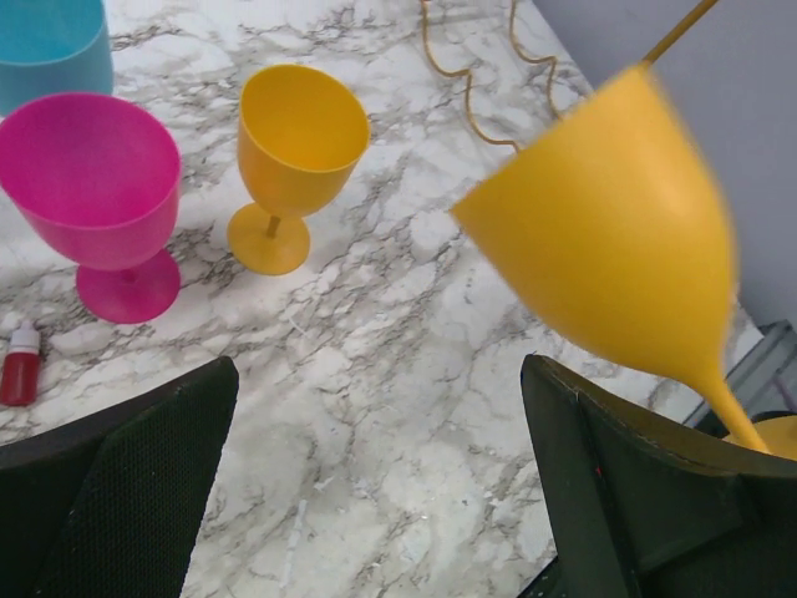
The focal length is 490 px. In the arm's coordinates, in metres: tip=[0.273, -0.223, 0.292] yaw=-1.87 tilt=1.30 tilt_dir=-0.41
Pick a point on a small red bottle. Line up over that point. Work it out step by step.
Small red bottle: at (23, 369)
Going straight down, the gripper lands at: (259, 455)
Offset right in the image: about -0.166 m
Offset up in the image: about 0.048 m
Image right, in the arm's axes = (cos(yaw), sin(yaw)) = (cos(-1.87), sin(-1.87)) = (-0.295, -0.956)
Image up, in the arm's axes = (-sin(yaw), cos(yaw)) = (0.956, -0.295)
Move = offset right * image right + offset up * image up = -0.166 * (-0.295, -0.956) + 0.048 * (0.956, -0.295) = (0.095, 0.145) m
Target = tip + move = (0.273, -0.223) + (0.095, 0.145) = (0.368, -0.078) m
Distance to move = sqrt(0.095^2 + 0.145^2) = 0.173 m
Lined up already (within 0.02 m)? 0.173 >= 0.02, so no
